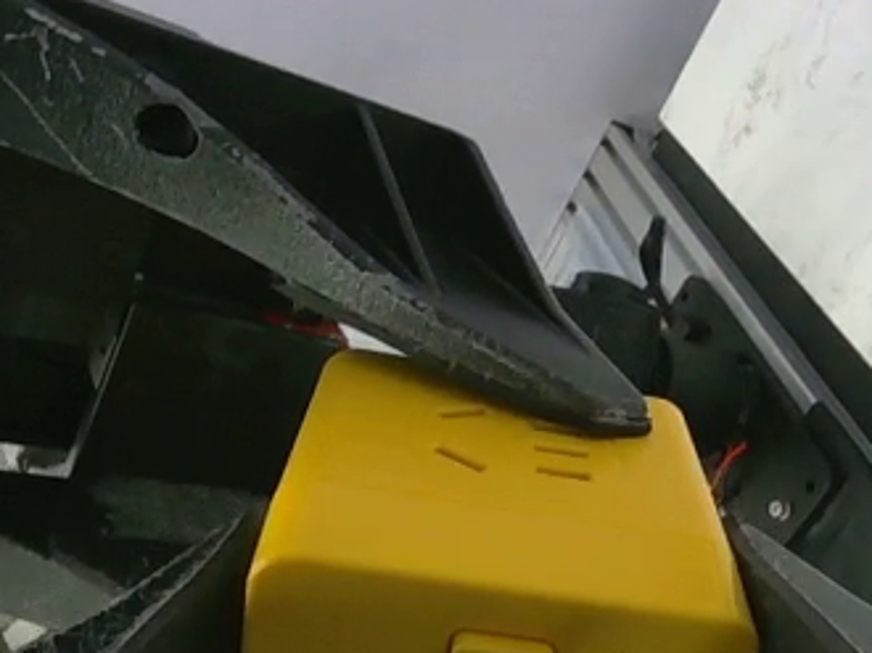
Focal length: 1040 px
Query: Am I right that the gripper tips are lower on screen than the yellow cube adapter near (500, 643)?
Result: no
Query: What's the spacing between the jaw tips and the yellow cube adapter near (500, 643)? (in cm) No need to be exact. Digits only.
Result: 3
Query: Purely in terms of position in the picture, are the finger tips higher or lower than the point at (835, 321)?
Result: lower
